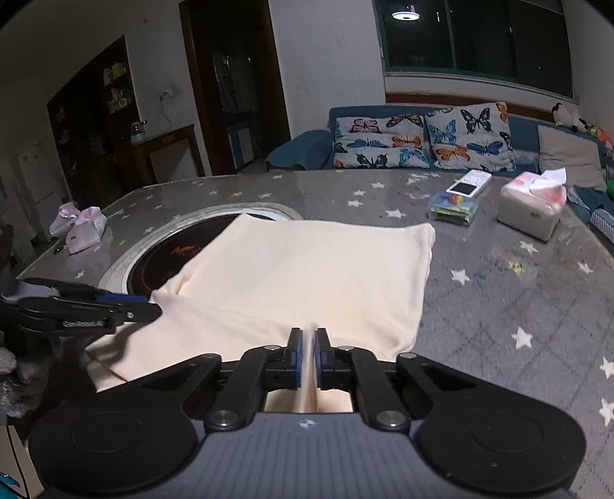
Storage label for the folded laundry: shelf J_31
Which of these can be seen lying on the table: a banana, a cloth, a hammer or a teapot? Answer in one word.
Cloth
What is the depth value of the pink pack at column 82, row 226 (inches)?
17.9 inches
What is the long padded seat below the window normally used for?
Sitting on
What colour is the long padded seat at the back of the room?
Blue
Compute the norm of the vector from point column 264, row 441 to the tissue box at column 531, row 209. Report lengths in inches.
15.4 inches
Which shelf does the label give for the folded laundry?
The label gives shelf J_31.
